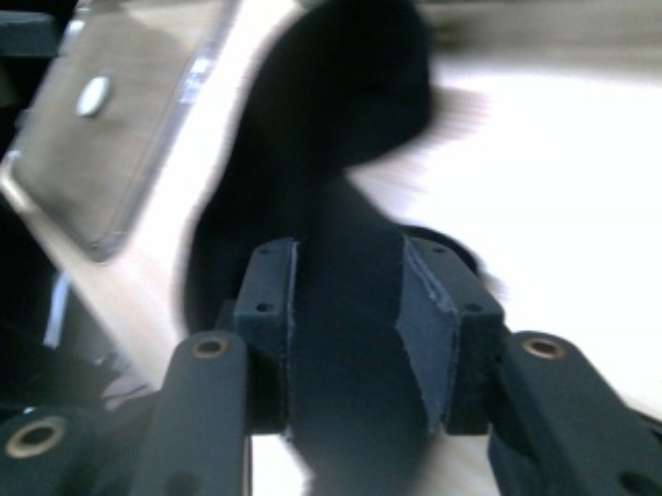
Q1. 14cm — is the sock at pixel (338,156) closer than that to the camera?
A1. No

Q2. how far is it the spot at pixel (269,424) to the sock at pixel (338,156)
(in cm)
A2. Just about 12.4cm.

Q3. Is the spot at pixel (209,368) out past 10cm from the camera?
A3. No

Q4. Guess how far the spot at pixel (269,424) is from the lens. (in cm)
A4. The depth is 7.4cm.

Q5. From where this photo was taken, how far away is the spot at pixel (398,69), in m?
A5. About 0.170m from the camera.

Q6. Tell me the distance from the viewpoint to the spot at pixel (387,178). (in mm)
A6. Somewhere near 161mm.

